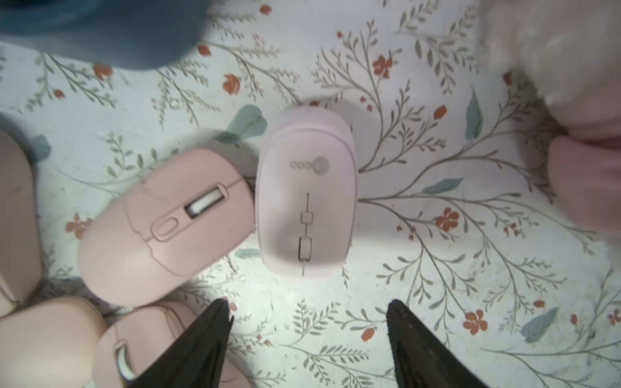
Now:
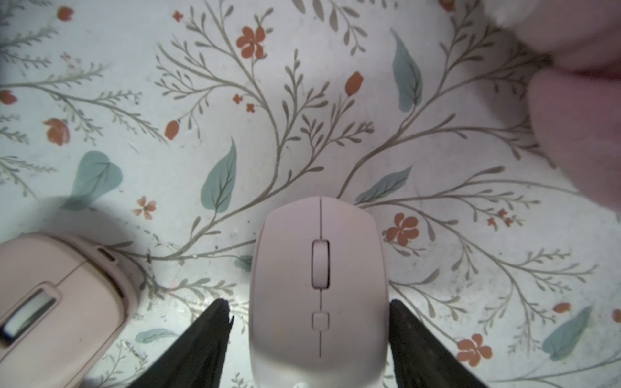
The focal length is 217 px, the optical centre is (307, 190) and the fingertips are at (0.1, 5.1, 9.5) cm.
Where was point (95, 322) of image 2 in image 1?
[241, 223]
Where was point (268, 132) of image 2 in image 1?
[377, 127]
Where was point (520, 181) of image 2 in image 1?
[529, 207]
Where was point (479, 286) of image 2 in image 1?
[489, 274]
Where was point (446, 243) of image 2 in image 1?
[473, 237]
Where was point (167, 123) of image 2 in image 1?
[310, 102]
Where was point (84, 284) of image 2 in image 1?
[241, 193]
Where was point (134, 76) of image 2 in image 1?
[298, 63]
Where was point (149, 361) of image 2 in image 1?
[239, 273]
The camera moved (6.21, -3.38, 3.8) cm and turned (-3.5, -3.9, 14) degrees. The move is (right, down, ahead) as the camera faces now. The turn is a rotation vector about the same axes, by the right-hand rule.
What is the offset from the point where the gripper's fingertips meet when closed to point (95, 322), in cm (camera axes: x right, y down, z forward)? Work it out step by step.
In image 1: (241, 223)
Lens distortion: small
With the camera's turn undone = (241, 223) rotated by (3.5, 3.9, -14) degrees = (265, 222)
Parallax in x = 265 - 95 = 170 px
Pixels from centre = 265 - 307 = -42 px
Depth = (focal length * move right - pixels from centre * move ahead) / parallax = (217 * 6.21 - (-42) * 3.8) / 170 = (1347.57 - (-159.6)) / 170 = 1507.17 / 170 = 8.9 cm
Right of the camera ≈ -8.7 cm
Down from the camera ≈ 5.1 cm
From the fingertips = (right, down, depth) - fingertips = (-8.7, 5.1, 8.9) - (0.1, 5.1, 9.5) = (-8.8, 0.0, -0.6) cm
Between the fingers? no
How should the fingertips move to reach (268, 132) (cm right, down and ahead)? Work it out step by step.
In image 1: (377, 127)
Lens distortion: small
With the camera's turn undone = (377, 127) rotated by (3.5, 3.9, -14) degrees = (375, 93)
Parallax in x = 375 - 268 = 107 px
Pixels from centre = 375 - 307 = 68 px
Depth = (focal length * move right - pixels from centre * move ahead) / parallax = (217 * 6.21 - 68 * 3.8) / 107 = (1347.57 - 258.4) / 107 = 1089.17 / 107 = 10.2 cm
Right of the camera ≈ -1.8 cm
Down from the camera ≈ -2.5 cm
From the fingertips = (right, down, depth) - fingertips = (-1.8, -2.5, 10.2) - (0.1, 5.1, 9.5) = (-1.9, -7.6, 0.7) cm
Between the fingers? no
